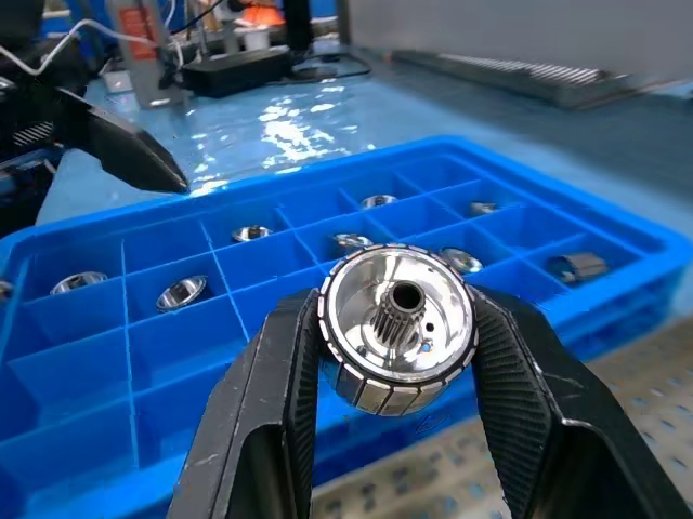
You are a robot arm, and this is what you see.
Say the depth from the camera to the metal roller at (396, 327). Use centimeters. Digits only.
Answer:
8.5
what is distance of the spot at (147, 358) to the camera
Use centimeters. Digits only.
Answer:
22.5
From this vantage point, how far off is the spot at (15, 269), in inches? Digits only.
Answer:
10.0
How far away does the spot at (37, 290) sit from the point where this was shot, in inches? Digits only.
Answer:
10.2
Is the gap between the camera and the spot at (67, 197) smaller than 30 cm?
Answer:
No.
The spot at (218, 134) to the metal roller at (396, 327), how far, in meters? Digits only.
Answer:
0.597
